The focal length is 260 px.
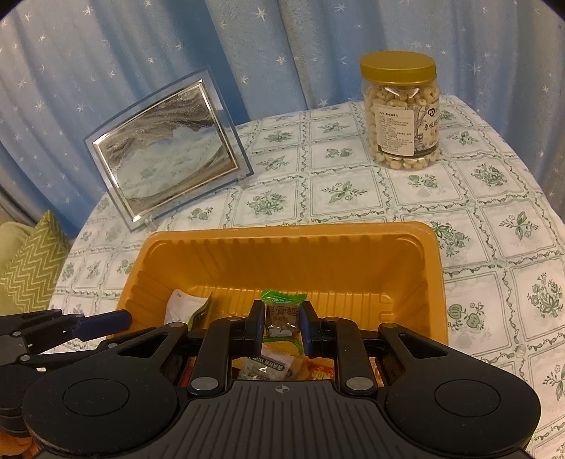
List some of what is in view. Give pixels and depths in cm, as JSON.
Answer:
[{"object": "green candy", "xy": [282, 315], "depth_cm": 12.8}]

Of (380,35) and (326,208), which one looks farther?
(380,35)

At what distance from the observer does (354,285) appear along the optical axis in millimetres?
220

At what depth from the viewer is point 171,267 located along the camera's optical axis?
26.4 cm

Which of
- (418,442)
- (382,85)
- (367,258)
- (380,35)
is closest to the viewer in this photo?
(418,442)

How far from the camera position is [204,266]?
25.5 cm

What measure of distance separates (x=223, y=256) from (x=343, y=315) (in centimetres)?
11.9

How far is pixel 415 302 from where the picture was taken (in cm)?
16.4

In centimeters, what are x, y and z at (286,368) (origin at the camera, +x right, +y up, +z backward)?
(0.4, -9.4, -18.5)

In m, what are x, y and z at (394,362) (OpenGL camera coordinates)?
(0.034, -0.035, -0.068)

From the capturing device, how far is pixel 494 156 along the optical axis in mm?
271

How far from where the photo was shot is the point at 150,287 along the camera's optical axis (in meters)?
0.244

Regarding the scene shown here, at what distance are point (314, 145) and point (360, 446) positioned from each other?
1.340ft

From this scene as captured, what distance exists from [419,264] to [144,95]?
658mm

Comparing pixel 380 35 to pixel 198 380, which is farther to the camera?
pixel 380 35

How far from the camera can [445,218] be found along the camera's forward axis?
246 millimetres

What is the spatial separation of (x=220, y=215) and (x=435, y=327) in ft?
0.955

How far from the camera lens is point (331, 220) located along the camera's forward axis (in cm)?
28.9
